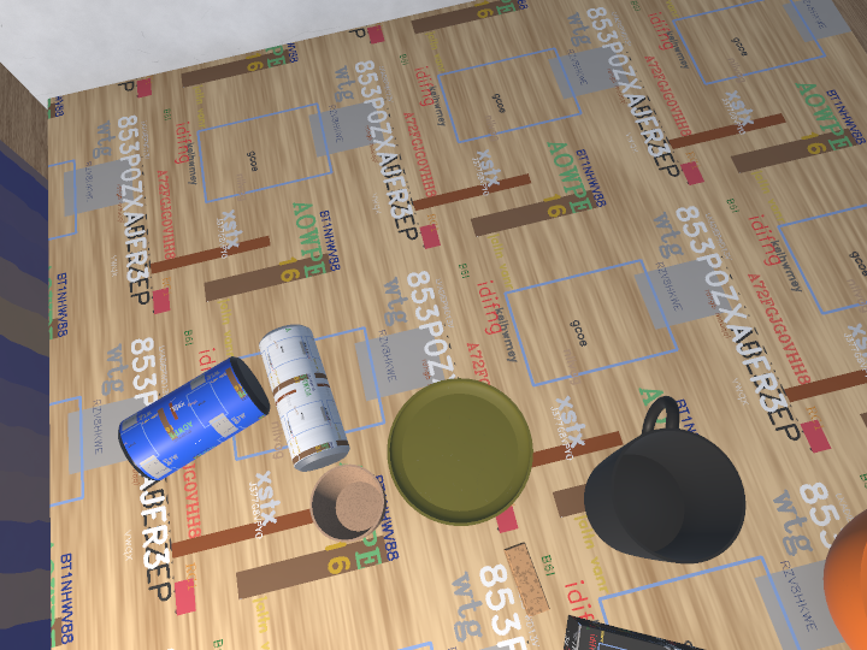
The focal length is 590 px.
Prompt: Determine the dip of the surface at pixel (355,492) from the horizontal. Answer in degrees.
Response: ~0°

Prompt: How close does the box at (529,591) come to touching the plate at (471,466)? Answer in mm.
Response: ~28 millimeters

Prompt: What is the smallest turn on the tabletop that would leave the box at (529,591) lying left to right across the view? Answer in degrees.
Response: ~71°

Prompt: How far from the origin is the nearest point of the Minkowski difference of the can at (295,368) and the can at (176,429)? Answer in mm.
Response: ~8 millimeters

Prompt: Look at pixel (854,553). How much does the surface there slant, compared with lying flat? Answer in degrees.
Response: ~88°

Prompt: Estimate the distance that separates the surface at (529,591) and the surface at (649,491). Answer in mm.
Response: ~145 millimeters

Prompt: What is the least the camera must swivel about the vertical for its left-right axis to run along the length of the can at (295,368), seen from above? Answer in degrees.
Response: ~69°

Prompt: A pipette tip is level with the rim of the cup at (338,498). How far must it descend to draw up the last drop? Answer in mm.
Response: ~59 millimeters

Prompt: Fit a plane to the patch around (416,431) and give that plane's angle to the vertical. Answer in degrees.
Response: ~90°

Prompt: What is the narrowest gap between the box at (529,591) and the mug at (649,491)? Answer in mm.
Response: ~63 millimeters

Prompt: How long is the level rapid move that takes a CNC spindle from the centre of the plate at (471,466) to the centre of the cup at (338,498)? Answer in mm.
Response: ~108 millimeters

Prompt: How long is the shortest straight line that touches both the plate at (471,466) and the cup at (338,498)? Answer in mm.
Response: ~12 millimeters

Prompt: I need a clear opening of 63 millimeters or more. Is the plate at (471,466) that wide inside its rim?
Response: Yes

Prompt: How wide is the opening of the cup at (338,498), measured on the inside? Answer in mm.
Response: ~59 millimeters

